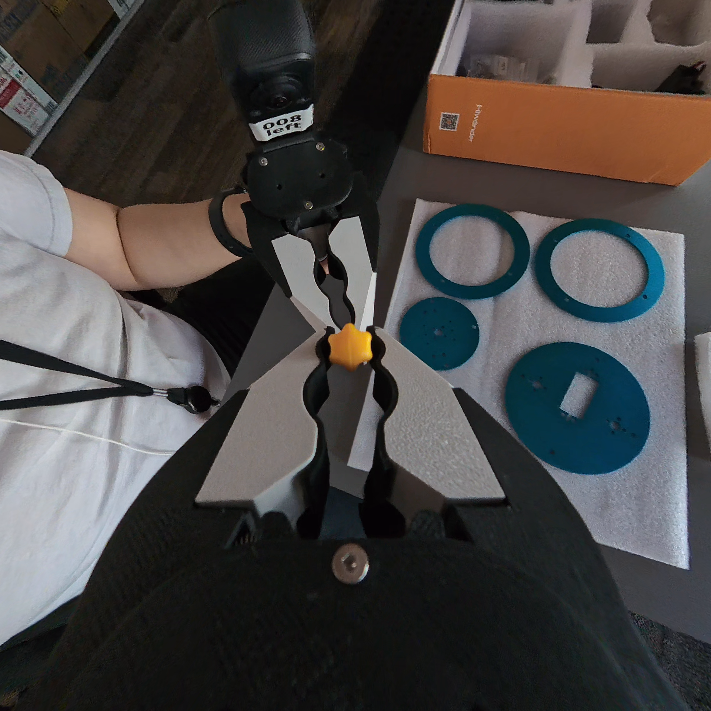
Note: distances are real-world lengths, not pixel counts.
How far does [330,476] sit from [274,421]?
0.744ft

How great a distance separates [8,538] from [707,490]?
551mm

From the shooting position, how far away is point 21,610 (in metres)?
0.233

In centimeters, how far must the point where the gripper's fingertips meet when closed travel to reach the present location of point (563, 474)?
24.6

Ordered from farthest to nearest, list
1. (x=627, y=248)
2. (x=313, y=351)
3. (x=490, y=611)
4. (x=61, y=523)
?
(x=627, y=248) → (x=61, y=523) → (x=313, y=351) → (x=490, y=611)

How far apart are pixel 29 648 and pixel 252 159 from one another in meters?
0.728

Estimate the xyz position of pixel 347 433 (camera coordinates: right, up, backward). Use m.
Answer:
(-0.008, -0.077, -0.297)

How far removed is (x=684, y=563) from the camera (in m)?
0.235

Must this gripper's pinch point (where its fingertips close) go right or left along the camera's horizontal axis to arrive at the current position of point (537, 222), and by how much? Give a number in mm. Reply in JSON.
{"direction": "right", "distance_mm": 205}

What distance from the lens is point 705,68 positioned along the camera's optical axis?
29.0 cm

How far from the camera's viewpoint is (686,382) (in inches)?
10.80

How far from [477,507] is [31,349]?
35.5 centimetres

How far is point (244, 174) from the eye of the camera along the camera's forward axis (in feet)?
0.676

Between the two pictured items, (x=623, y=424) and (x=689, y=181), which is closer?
(x=623, y=424)

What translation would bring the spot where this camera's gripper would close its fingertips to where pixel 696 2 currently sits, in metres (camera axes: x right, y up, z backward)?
(0.398, 0.397, -0.194)

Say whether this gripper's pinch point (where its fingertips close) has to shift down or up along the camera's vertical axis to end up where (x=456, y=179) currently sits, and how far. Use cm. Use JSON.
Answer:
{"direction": "up", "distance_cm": 20.2}

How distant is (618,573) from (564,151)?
16.16 inches

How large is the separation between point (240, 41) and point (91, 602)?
184mm

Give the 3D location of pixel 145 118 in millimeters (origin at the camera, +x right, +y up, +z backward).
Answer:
(-1129, 1277, -1605)

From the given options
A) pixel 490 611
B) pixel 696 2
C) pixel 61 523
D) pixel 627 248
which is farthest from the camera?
pixel 696 2

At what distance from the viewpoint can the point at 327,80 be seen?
4.863 feet

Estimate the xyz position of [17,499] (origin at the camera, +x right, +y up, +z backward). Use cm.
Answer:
(-25.4, -10.8, -22.4)

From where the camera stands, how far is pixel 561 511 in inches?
2.43

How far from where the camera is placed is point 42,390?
25.2 cm

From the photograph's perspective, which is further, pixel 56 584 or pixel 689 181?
pixel 689 181

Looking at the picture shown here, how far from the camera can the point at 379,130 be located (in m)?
0.383
